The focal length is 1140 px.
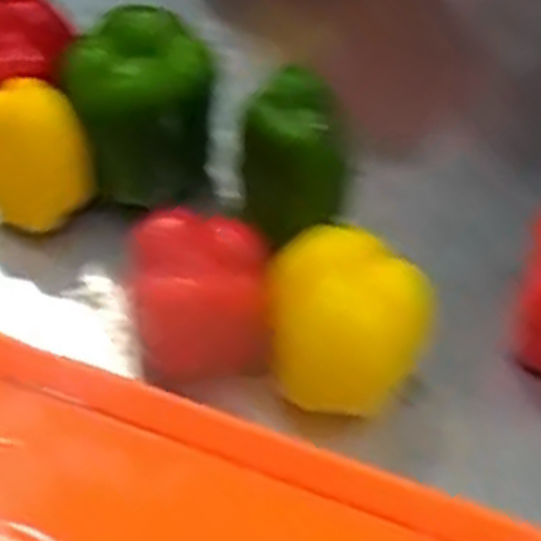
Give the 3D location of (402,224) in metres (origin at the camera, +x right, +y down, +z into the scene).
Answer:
(0.092, -0.032, 0.811)

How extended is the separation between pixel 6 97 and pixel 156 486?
0.943 feet

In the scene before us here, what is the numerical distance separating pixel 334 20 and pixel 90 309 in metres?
0.354

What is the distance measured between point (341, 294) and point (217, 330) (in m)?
0.072

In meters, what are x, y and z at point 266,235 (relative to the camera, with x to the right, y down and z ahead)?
(-0.003, -0.019, 0.622)

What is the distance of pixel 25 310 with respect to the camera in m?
0.672

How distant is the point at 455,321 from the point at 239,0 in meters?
0.324

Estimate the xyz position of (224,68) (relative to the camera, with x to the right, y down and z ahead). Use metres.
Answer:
(-0.029, -0.125, 0.710)

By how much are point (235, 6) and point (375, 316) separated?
0.394 meters

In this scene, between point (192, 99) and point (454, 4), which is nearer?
point (192, 99)

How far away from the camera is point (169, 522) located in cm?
50.2

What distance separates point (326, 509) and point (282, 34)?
1.670 feet

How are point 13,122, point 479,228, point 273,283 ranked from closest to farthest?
1. point 273,283
2. point 13,122
3. point 479,228

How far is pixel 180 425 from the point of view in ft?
1.637

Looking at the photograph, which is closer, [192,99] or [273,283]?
[273,283]

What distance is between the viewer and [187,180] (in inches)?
28.88

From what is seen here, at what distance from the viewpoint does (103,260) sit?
28.08 inches

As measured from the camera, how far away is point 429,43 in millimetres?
888

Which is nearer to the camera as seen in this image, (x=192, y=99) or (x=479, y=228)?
(x=192, y=99)

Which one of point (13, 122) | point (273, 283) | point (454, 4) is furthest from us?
point (454, 4)

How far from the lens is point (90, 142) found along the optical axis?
69.6cm

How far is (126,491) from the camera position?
1.646 ft

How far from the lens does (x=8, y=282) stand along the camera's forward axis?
2.284ft
